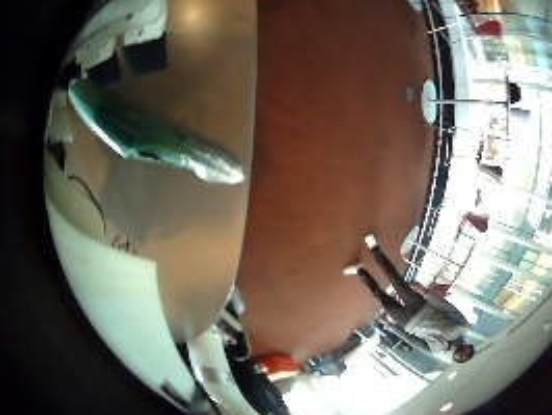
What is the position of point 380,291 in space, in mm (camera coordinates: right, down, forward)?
(921, 894, 1251)

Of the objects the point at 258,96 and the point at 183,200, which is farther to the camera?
the point at 258,96

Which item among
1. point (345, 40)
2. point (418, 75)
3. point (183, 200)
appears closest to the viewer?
point (183, 200)

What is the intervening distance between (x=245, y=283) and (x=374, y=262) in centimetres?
159.7

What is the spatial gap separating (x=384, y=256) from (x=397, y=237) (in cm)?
83.1

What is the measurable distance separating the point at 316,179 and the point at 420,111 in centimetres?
157.7

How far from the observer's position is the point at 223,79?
98mm

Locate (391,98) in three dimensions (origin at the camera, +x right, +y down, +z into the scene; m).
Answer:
(0.966, -0.917, 0.863)

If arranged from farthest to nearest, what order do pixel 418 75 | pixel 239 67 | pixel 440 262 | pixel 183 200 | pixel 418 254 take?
pixel 418 254
pixel 440 262
pixel 418 75
pixel 183 200
pixel 239 67

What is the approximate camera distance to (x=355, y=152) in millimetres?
1005

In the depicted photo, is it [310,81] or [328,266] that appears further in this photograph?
[328,266]

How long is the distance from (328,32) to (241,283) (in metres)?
1.91

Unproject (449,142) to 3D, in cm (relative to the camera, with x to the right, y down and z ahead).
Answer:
(230.2, -73.5, 110.1)

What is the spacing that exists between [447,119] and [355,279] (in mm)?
2544

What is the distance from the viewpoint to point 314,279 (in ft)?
4.84

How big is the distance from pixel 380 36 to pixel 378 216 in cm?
179.7

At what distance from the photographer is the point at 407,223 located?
177.6 centimetres

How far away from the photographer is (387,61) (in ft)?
2.24

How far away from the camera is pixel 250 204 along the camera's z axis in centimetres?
97.2

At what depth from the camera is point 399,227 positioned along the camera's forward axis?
170.6 centimetres

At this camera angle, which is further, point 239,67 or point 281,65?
point 281,65

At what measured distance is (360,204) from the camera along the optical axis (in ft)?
4.11

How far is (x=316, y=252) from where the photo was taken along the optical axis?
131.9 centimetres
